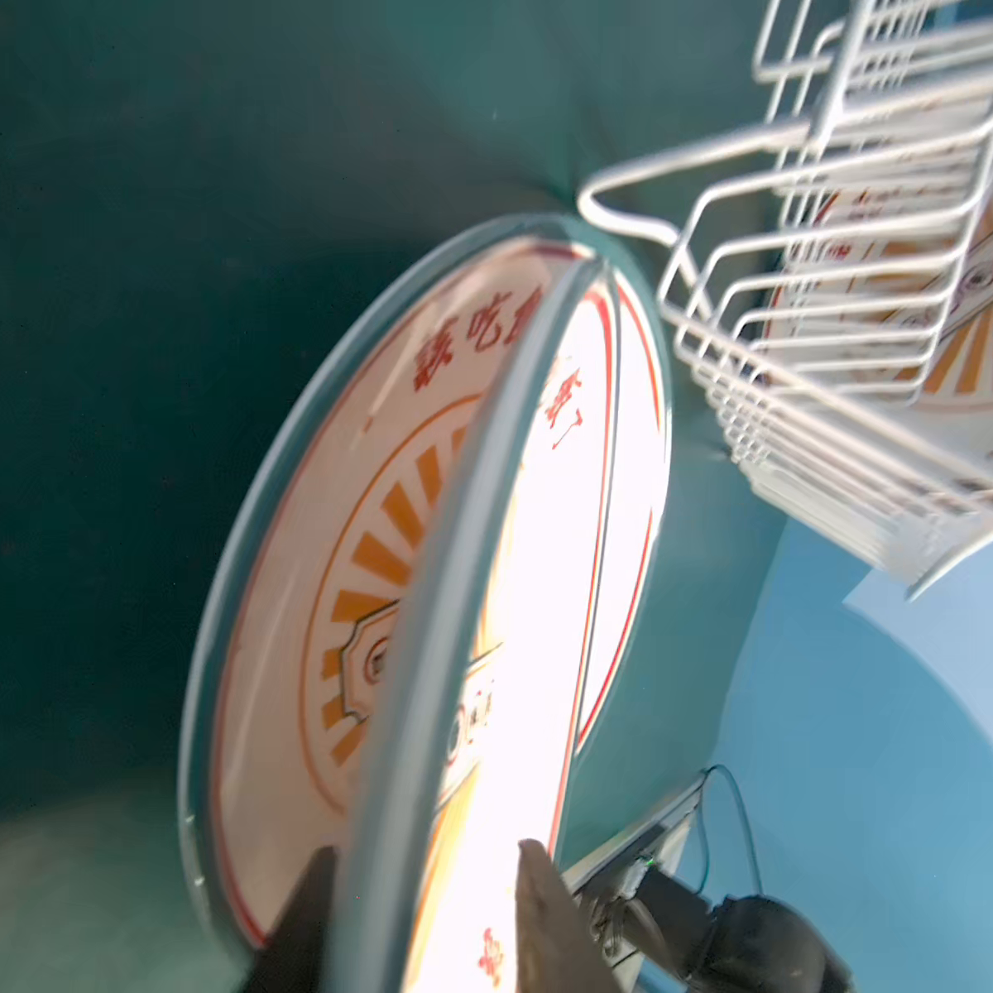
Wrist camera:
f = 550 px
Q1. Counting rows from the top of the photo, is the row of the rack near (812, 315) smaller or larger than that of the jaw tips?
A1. Smaller.

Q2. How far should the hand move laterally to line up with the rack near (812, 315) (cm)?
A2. Right 21.2 cm.

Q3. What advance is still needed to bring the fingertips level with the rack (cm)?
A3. 25.7 cm.

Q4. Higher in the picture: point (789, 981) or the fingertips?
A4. The fingertips.

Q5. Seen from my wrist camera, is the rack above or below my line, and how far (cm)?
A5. Up 5.8 cm.

